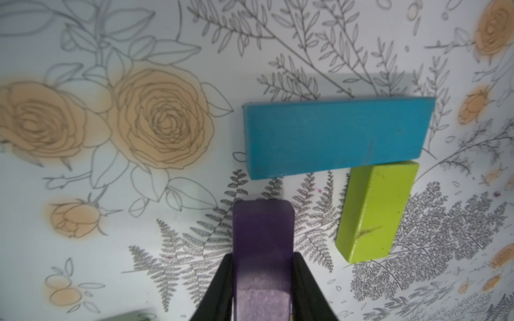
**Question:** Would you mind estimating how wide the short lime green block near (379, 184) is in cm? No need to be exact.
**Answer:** I'd estimate 3 centimeters.

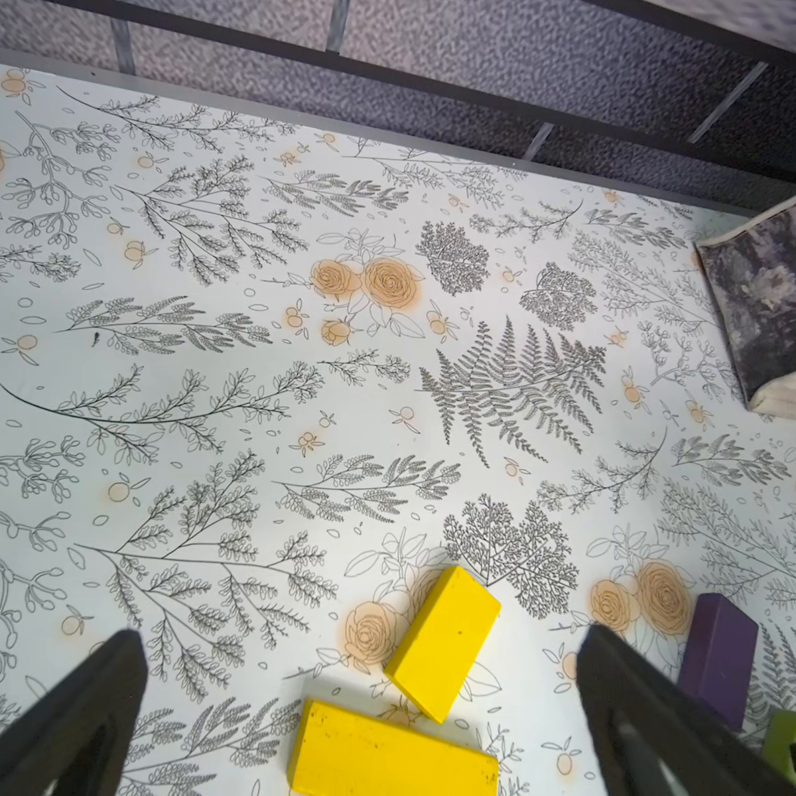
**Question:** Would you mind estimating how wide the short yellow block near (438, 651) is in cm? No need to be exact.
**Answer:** I'd estimate 3 centimeters.

